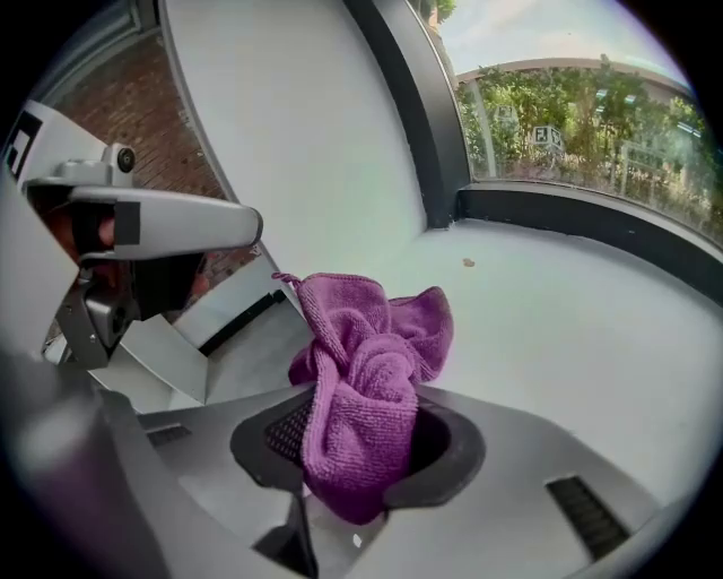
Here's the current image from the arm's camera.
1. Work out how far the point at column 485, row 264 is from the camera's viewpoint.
Approx. 16.6 cm.
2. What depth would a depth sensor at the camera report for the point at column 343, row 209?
Approx. 18.5 cm.
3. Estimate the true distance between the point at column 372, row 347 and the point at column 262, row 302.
Approx. 129.3 cm.
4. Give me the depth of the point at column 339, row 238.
Approx. 19.3 cm.
